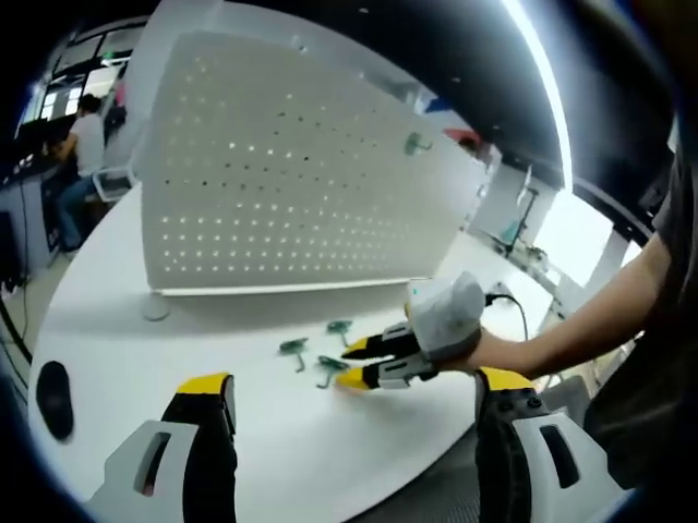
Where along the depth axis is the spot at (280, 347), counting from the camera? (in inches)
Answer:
11.4 inches or so.
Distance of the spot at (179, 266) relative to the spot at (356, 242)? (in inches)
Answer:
The distance is about 12.2 inches.
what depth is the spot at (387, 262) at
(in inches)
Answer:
The spot at (387, 262) sits about 20.5 inches away.
